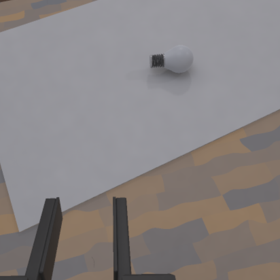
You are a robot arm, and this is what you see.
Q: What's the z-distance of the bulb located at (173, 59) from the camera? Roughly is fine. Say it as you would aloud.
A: Thirty-three centimetres.
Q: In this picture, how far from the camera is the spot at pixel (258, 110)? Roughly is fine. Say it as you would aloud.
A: Thirty-two centimetres.
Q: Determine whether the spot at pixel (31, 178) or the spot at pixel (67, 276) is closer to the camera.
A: The spot at pixel (67, 276).
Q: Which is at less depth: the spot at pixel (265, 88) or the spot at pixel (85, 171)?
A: The spot at pixel (85, 171).
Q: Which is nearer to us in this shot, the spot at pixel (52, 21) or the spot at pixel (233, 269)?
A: The spot at pixel (233, 269).
